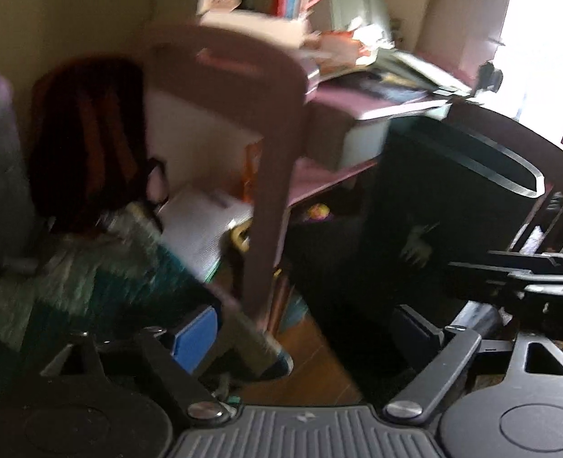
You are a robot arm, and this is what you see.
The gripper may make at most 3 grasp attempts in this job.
Pixel (x=381, y=247) to the dark green trash bin at (x=440, y=199), how far (centimetres)?
Straight line: 11.3 cm.
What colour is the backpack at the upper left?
Dark reddish-brown and black
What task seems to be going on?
Handling a trash bin
Order pixel (x=382, y=19) and pixel (x=302, y=73) by distance to the camera: which is closest?
pixel (x=302, y=73)
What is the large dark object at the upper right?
It is a dark bin with an open top.
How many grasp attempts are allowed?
At most 3 grasp attempts are allowed.
